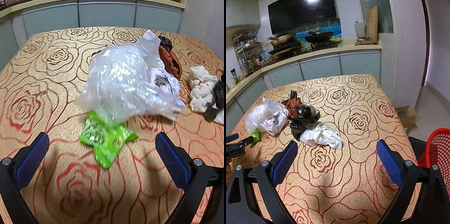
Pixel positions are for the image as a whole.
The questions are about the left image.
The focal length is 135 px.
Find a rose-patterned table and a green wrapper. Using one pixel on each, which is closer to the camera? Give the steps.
Rose-patterned table: at (36, 83), depth ≈ 21.5 cm
Green wrapper: at (106, 144), depth ≈ 12.8 cm
Compare the depths: 12.8 < 21.5
Closer: green wrapper
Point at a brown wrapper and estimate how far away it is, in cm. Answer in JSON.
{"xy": [171, 57], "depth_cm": 20.0}
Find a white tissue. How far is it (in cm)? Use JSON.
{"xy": [202, 87], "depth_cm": 17.1}
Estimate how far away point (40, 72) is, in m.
0.237
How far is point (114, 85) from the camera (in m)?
0.112
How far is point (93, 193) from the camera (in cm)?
10.7
